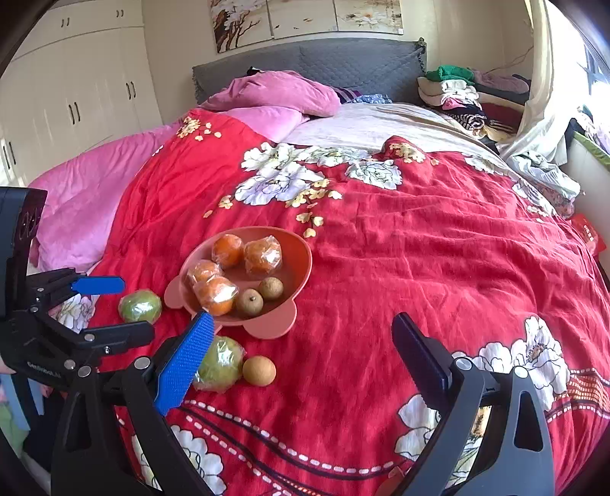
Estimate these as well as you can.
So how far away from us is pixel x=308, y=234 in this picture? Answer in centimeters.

28.9 centimeters

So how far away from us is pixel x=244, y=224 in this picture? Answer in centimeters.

32.4 centimeters

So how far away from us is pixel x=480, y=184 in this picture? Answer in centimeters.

34.9 centimeters

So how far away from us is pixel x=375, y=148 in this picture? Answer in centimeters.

55.6 centimeters

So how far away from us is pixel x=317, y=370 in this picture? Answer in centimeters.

16.1 centimeters

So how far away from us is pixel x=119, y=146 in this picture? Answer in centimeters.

37.7 centimeters

